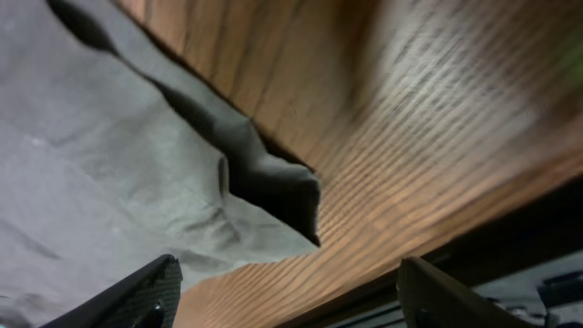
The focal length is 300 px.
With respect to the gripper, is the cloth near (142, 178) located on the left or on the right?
left
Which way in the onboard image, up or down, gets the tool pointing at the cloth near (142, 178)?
up
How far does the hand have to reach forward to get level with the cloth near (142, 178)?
approximately 0.028 m
